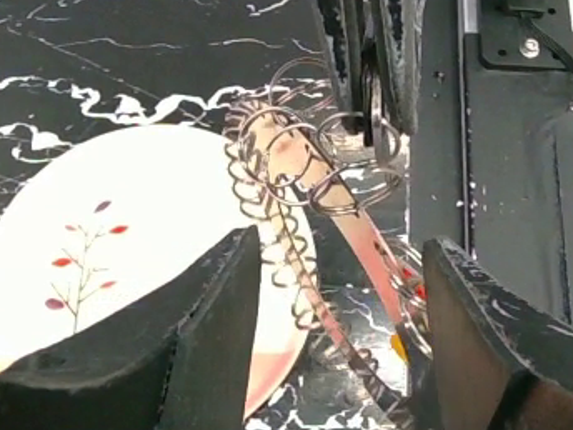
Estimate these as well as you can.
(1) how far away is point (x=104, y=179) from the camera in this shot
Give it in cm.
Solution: 44.5
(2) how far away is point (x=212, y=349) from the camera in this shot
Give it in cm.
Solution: 10.4
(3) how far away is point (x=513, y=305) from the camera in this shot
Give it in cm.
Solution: 9.7
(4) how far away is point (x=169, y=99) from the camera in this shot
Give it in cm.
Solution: 47.2
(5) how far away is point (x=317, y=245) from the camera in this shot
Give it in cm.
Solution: 42.9
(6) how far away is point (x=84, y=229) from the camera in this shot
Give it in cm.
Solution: 43.5
